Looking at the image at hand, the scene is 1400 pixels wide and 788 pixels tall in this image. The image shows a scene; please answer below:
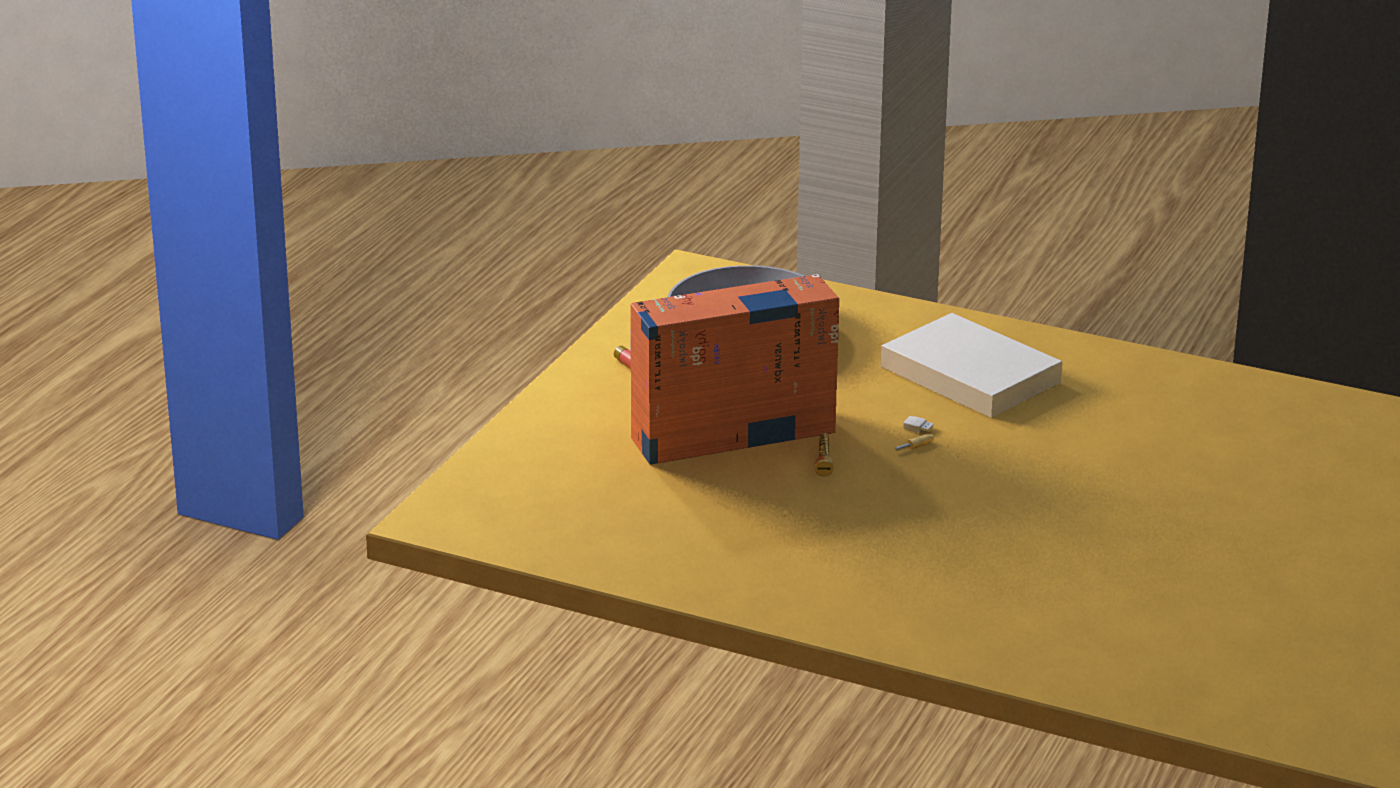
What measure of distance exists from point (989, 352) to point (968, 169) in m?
2.710

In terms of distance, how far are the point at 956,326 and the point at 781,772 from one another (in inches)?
41.26

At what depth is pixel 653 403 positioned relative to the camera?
2.972 m

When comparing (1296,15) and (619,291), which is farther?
(619,291)

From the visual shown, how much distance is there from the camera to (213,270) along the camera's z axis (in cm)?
441.2

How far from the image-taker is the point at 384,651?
4327 mm

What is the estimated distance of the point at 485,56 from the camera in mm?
5782

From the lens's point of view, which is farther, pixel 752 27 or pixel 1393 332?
pixel 752 27

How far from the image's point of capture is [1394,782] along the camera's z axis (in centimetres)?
253.4

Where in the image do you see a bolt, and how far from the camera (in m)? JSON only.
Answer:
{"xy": [823, 459], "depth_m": 2.977}

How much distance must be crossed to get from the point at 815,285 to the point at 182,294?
169.5 centimetres

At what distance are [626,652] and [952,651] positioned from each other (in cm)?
166.1

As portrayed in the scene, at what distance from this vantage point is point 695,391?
2982 mm

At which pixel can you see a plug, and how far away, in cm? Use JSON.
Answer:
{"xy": [917, 424], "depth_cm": 306.3}

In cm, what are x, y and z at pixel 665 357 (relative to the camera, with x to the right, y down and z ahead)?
(-3.4, -3.6, 295.2)

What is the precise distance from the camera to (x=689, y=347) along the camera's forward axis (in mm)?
2956

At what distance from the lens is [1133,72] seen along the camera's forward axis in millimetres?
6039

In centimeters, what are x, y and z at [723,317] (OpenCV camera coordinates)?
(2.3, -7.5, 295.4)

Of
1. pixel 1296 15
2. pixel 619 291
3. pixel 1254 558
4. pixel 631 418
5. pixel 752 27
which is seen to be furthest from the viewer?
pixel 752 27
